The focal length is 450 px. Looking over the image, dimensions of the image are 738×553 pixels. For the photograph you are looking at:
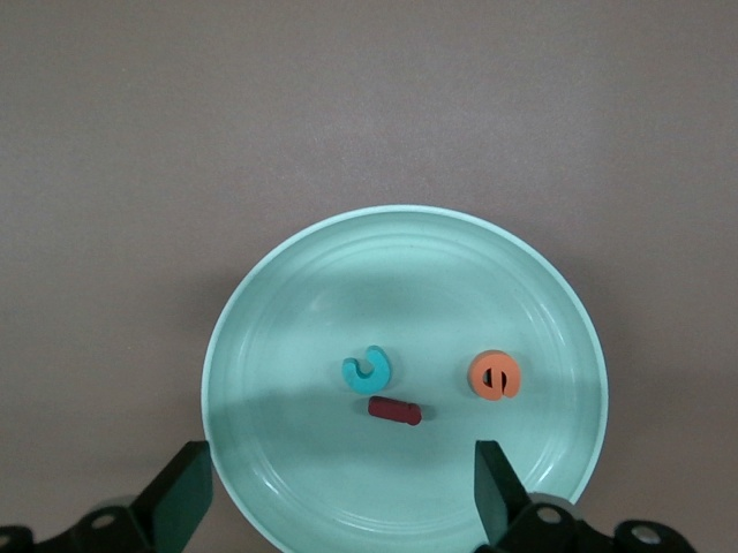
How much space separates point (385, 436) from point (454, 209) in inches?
5.00

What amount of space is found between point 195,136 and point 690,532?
34.5 centimetres

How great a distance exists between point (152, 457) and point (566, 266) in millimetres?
252

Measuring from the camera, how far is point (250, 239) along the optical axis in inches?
9.28

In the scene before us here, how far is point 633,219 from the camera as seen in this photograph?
8.96 inches

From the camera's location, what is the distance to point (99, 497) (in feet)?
0.84

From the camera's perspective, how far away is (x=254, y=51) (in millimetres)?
223

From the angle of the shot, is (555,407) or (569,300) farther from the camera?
(555,407)

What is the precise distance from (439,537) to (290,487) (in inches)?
3.34

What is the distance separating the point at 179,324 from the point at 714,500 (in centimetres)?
31.0

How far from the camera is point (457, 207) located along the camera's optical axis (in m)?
0.23

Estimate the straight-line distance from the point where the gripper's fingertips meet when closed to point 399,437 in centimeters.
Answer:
8.5

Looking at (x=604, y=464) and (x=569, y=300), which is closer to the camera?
(x=569, y=300)

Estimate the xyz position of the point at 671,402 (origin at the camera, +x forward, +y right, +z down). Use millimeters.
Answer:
(239, 162, 66)

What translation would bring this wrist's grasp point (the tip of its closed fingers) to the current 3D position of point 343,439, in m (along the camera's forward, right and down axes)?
(0.079, -0.006, 0.024)

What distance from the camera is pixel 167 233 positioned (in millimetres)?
237

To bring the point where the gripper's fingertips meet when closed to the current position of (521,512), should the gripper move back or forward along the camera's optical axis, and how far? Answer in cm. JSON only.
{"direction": "back", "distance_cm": 5.4}

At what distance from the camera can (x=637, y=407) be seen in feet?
0.79

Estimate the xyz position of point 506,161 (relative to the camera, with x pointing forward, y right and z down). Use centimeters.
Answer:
(22.6, 6.8, -6.1)

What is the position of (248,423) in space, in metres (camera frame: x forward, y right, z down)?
(0.235, -0.065, 0.075)

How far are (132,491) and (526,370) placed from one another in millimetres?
233

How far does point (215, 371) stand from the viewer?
220 mm

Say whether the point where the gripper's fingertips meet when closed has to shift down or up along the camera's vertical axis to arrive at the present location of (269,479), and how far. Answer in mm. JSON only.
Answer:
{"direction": "down", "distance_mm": 44}

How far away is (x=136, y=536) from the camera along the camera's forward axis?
97 mm
